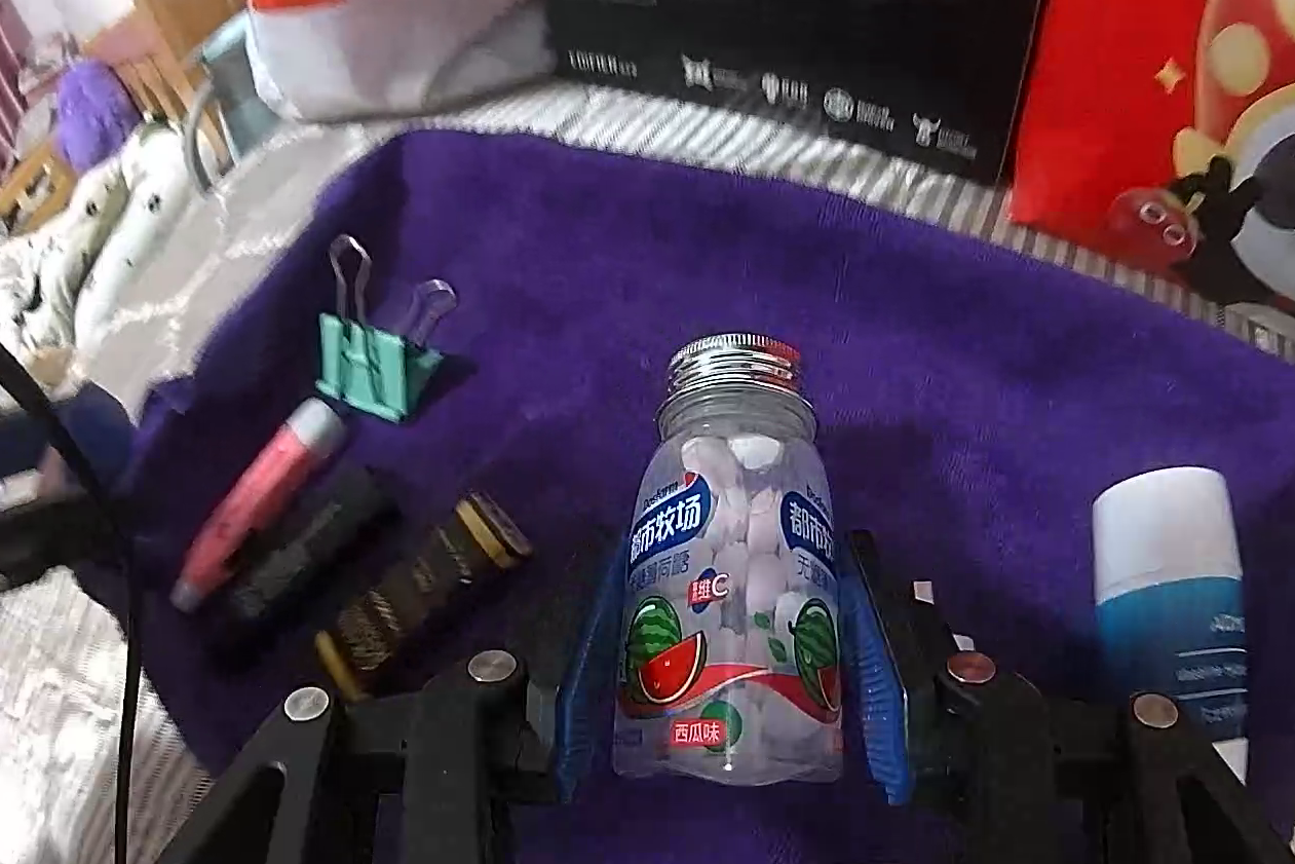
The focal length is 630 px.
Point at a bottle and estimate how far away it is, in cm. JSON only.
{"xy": [728, 560], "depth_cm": 9.3}
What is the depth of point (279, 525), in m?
0.156
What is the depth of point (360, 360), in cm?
17.4
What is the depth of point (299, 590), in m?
0.139
